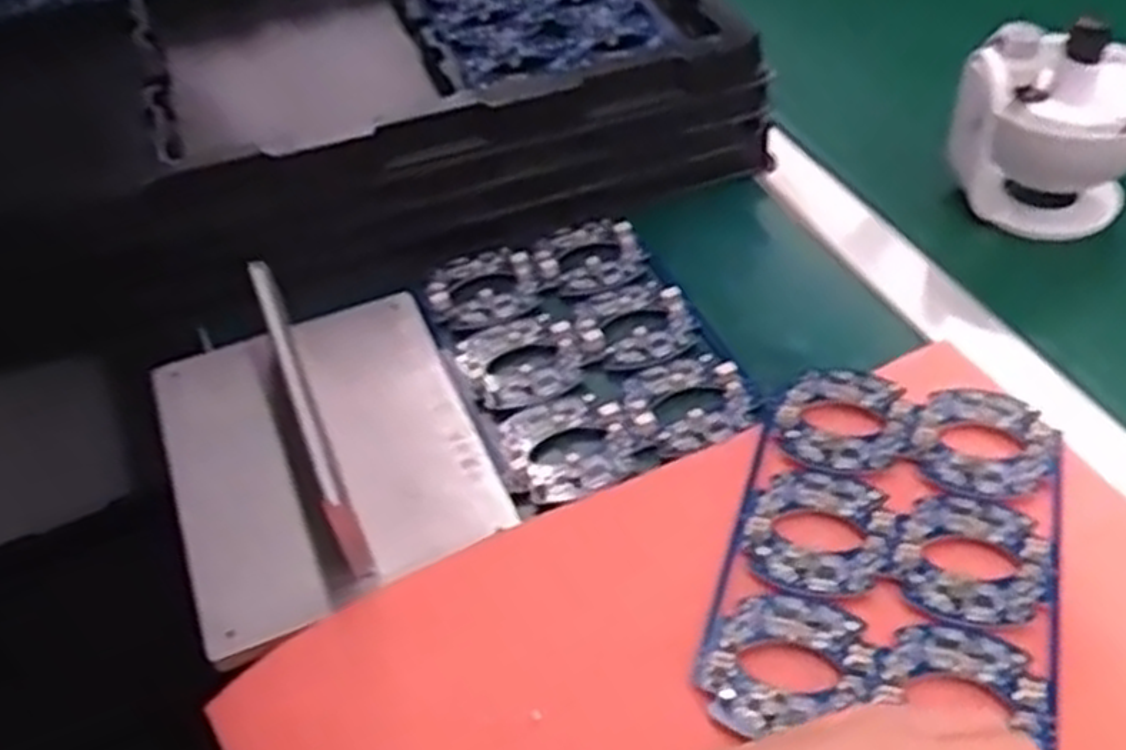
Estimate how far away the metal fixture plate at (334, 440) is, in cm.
49.1
